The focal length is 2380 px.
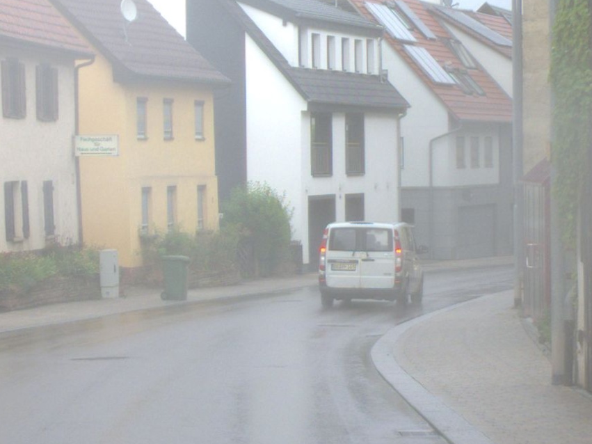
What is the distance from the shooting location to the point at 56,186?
54131mm

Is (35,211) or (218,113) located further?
(218,113)

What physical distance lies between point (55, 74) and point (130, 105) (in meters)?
9.38

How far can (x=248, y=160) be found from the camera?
79079 mm

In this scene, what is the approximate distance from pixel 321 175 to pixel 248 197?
158 inches

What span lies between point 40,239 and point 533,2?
12248 mm

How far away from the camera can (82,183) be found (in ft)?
186

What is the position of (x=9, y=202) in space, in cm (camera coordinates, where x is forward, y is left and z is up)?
(5053, 609, 43)

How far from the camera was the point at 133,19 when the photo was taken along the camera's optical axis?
65.6 metres

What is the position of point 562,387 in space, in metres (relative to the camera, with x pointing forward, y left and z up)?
(23.61, -2.64, -1.62)

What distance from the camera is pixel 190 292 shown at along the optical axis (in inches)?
2246

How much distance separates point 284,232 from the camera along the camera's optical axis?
244ft

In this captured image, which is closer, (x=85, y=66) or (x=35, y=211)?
(x=35, y=211)

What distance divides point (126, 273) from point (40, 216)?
360cm

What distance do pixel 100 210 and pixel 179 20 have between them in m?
13.0

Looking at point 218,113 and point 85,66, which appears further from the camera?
point 218,113

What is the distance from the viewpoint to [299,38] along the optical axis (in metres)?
79.5

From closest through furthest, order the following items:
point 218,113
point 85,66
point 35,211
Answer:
point 35,211 < point 85,66 < point 218,113

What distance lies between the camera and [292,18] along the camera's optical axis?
7954 cm

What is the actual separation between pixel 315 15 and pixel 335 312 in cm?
3031

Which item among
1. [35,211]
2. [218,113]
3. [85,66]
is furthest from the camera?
[218,113]

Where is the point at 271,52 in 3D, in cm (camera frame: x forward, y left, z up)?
(7877, 80, 555)

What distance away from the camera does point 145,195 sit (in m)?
63.5
